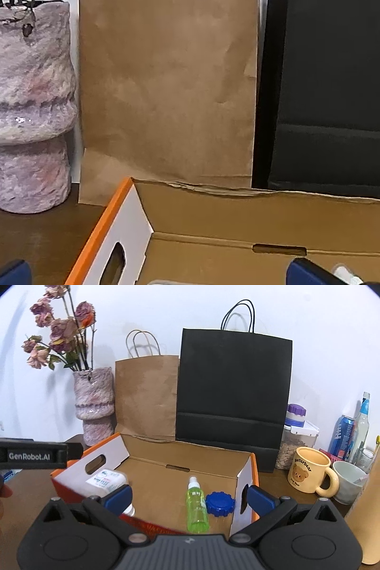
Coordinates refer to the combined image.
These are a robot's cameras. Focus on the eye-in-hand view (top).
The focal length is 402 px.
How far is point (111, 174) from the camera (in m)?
0.483
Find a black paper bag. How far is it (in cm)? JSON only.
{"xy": [371, 74], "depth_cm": 37.1}
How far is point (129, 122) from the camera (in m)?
0.460
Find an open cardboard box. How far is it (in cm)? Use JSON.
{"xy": [133, 235], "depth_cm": 37.0}
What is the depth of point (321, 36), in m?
0.363
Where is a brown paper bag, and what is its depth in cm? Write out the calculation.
Location: (167, 85)
Edges: (79, 57), (255, 57)
Span in the image = 255 - 79 = 176 px
Actual span ~ 20.4 cm
Depth = focal length * actual span / span in the image = 402 * 20.4 / 176 = 46.6 cm
